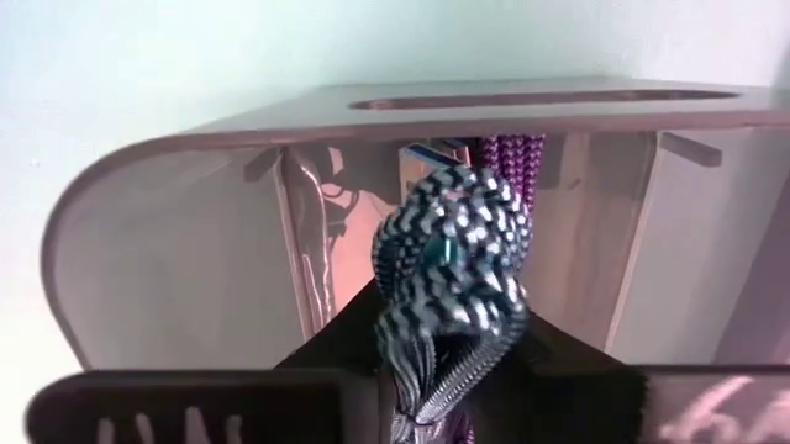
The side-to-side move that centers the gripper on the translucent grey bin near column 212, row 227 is 7.2 centimetres to the left.
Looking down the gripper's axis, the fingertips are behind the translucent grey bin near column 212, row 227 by 3.1 centimetres.
